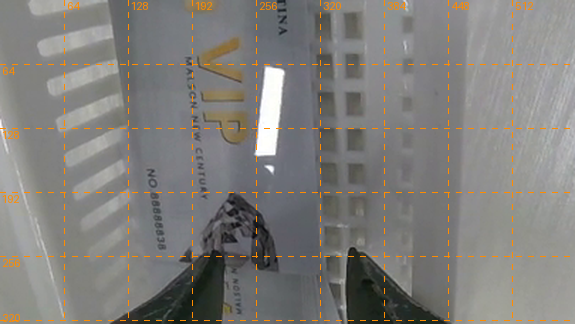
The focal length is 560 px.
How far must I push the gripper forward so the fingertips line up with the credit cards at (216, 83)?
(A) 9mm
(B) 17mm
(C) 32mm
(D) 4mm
C

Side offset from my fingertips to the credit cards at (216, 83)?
left by 17mm

